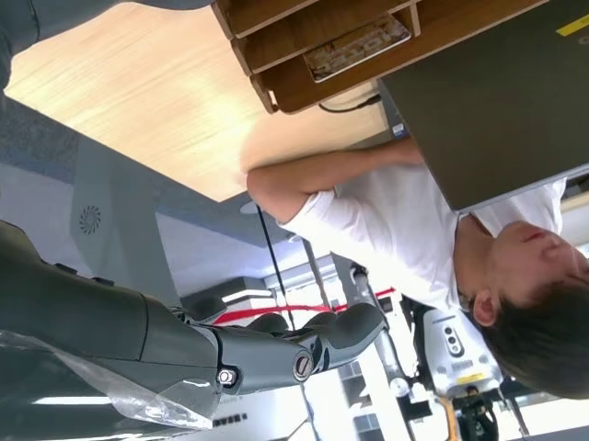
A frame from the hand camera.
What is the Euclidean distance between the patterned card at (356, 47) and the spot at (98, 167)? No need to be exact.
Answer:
1181 mm.
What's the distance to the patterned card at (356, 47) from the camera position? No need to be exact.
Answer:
229 mm.
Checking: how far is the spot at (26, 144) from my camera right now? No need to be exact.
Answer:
1524 mm.
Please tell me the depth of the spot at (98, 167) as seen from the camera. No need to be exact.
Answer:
1209 mm.
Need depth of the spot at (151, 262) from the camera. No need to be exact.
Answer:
1210 mm.
